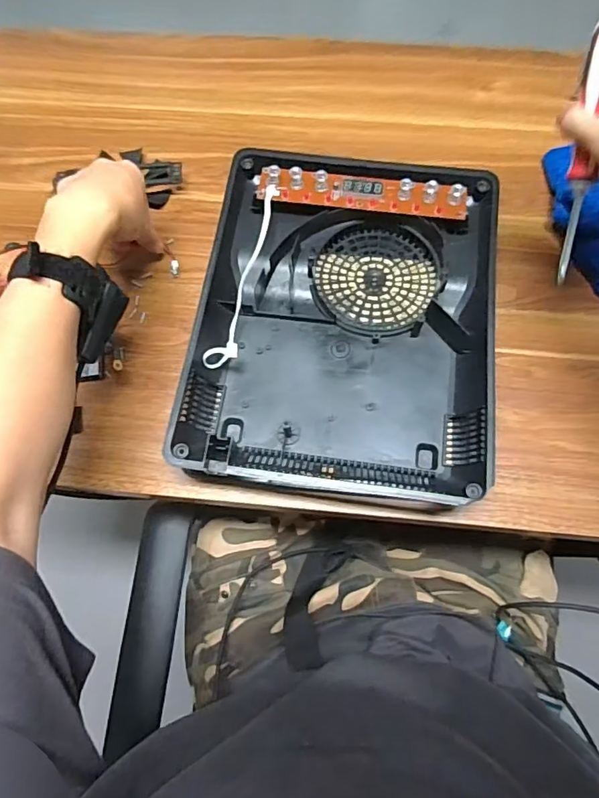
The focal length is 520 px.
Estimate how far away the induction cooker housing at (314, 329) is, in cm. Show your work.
Endpoints: (330, 157), (330, 497)
Actual size ≈ 32.9 cm
Apparent size = 497 - 157 = 340 px
Depth = focal length · actual size / apparent size = 520 · 32.9 / 340 = 50.3 cm
